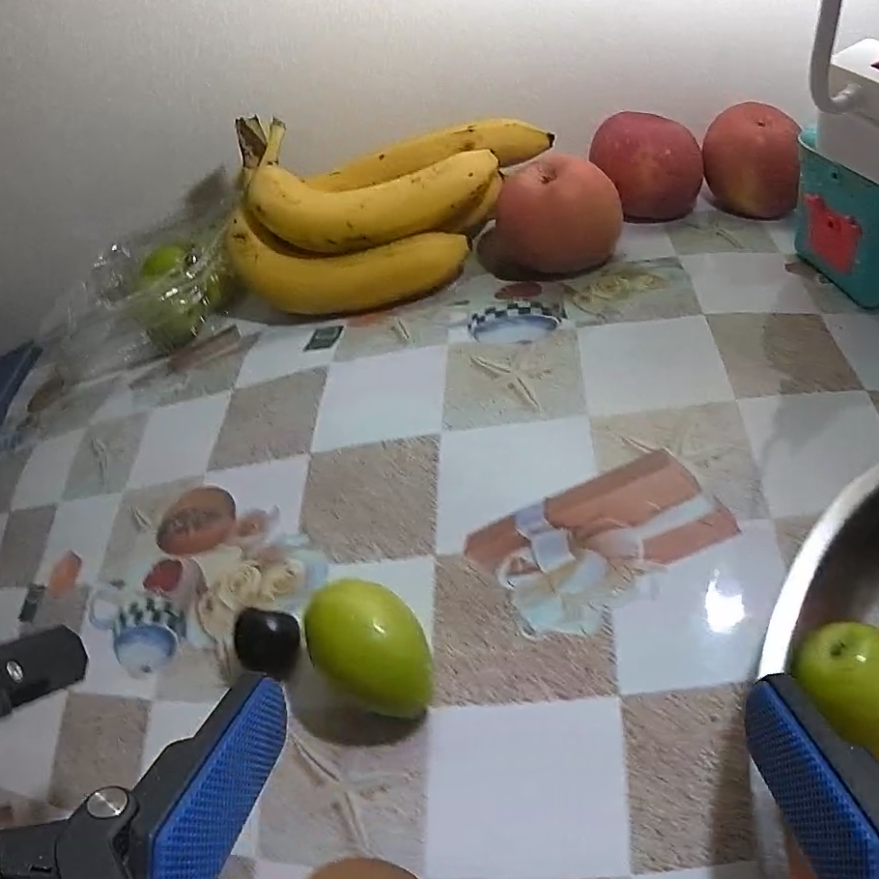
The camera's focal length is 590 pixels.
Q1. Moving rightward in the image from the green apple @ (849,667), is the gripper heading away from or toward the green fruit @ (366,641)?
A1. Away from.

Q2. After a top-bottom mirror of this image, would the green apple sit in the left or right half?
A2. Right.

